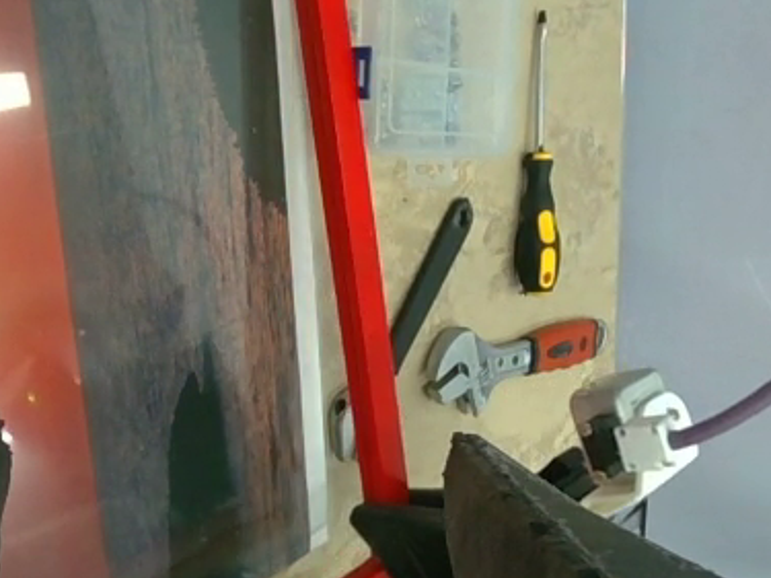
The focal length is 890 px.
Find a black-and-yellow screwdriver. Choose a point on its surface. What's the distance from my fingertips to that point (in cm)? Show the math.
Where the fingertips would meet: at (227, 445), depth ≈ 14.8 cm
Black-and-yellow screwdriver: at (535, 229), depth ≈ 62.8 cm
Forward = object depth − fingertip depth = 62.8 − 14.8 = 48.0 cm
Right of the fingertips ≈ 19.3 cm
Down from the fingertips ≈ -7.4 cm
Straight-line distance = √(forward² + right² + down²) = √(48.0² + 19.3² + (-7.4)²) = 52.3 cm
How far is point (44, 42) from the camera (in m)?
0.358
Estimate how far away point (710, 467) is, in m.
0.832
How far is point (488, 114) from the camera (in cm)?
51.7
